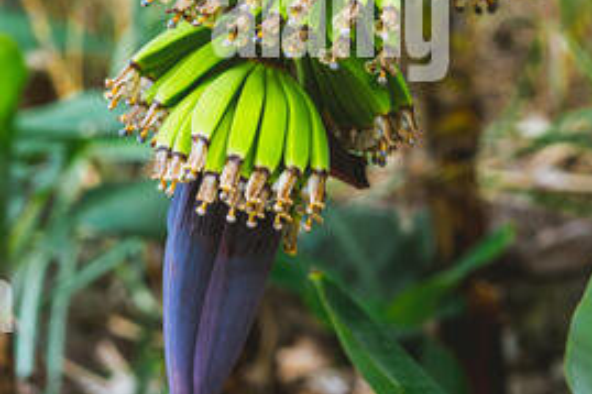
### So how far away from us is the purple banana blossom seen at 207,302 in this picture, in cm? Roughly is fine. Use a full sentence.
The estimated depth of the purple banana blossom seen at 207,302 from the camera is 115 centimetres.

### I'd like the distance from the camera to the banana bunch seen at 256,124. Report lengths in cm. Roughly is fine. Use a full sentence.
The estimated depth of the banana bunch seen at 256,124 from the camera is 117 centimetres.

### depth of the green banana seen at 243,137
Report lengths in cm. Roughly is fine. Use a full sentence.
Seen from the camera, the green banana seen at 243,137 lies at a depth of 116 centimetres.

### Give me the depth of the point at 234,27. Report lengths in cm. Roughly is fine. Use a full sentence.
The point at 234,27 sits 117 centimetres from the camera.

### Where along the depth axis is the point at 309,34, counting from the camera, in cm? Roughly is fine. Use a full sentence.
The point at 309,34 sits 116 centimetres from the camera.

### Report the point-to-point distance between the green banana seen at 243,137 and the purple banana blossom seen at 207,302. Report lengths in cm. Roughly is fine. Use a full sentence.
The real-world distance between the green banana seen at 243,137 and the purple banana blossom seen at 207,302 is approximately 14 centimetres.

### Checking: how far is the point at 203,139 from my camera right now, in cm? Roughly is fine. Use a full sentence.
Measured from the camera, the point at 203,139 is 115 centimetres away.

